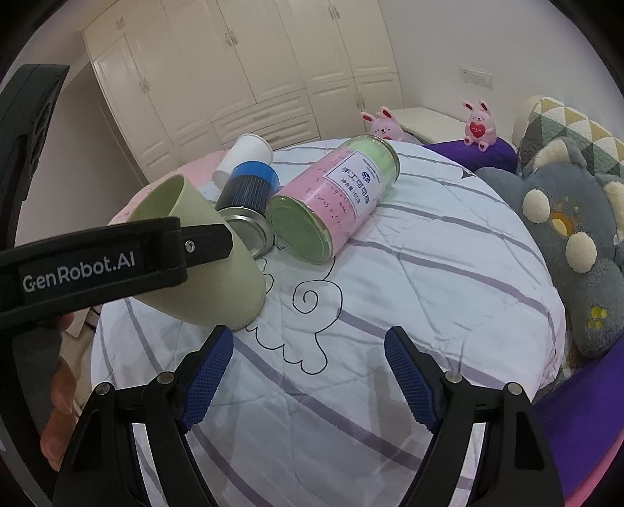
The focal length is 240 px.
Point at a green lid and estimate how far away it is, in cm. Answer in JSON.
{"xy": [295, 224], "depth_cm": 17.5}
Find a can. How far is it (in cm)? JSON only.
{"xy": [317, 211], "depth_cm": 15.6}
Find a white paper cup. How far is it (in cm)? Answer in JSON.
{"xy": [250, 146], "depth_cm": 32.8}
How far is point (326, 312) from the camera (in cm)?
16.3
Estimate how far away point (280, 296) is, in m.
0.185
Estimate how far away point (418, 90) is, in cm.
125.6
